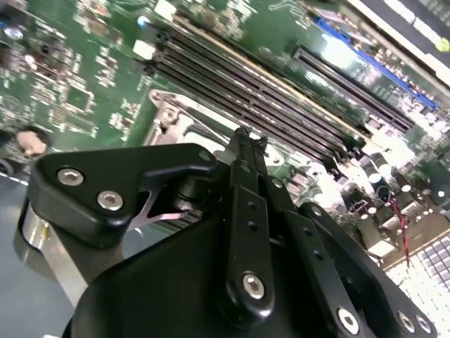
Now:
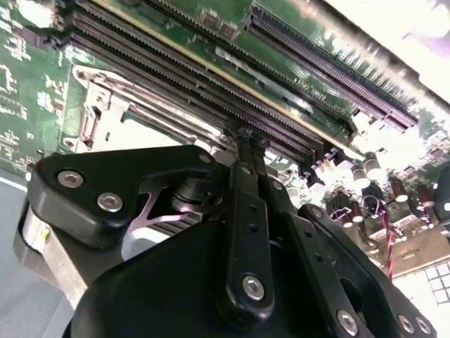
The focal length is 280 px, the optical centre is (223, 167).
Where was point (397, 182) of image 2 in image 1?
[400, 176]
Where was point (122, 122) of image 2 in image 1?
[184, 135]
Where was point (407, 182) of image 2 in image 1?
[408, 176]
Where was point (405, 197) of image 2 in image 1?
[409, 187]
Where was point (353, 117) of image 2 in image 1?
[366, 124]
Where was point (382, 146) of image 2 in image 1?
[388, 146]
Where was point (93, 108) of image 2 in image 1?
[160, 124]
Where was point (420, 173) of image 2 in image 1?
[417, 168]
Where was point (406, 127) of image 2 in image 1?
[407, 128]
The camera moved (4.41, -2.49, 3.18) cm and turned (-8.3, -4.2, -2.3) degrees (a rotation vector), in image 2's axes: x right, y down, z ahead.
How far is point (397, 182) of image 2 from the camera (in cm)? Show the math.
Match in image 1: (400, 176)
Lens distortion: small
Corrected for the turn = (400, 176) rotated by (8.3, 4.2, 2.3) degrees = (431, 143)
Shift in y = 143 - 182 = -39 px
Pixels from centre = 143 - 167 = -24 px
Depth = (focal length × move down - pixels from centre × move ahead) / shift = (280 × (-2.49) - (-24) × 3.18) / (-39) = (-697.2 - (-76.32)) / (-39) = -620.88 / (-39) = 15.9 cm
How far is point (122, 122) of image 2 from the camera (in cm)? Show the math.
Match in image 1: (184, 135)
Lens distortion: small
Corrected for the turn = (184, 135) rotated by (8.3, 4.2, 2.3) degrees = (206, 92)
Shift in x = 206 - 122 = 84 px
Pixels from centre = 206 - 223 = -17 px
Depth = (focal length × move right - pixels from centre × move ahead) / shift = (280 × 4.41 - (-17) × 3.18) / 84 = (1234.8 - (-54.06)) / 84 = 1288.86 / 84 = 15.3 cm
